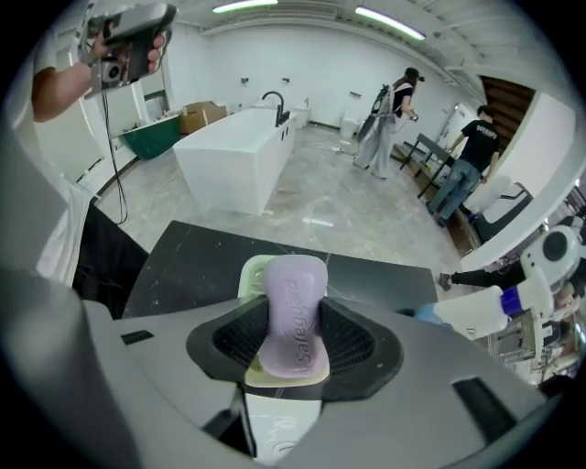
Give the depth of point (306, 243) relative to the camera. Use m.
1.119 m.
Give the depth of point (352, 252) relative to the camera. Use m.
1.109 m.
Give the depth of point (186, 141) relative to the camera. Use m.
0.838 m.
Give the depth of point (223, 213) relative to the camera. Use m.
1.192 m.
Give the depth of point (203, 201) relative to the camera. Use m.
1.169 m.
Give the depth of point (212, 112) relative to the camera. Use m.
2.114 m.
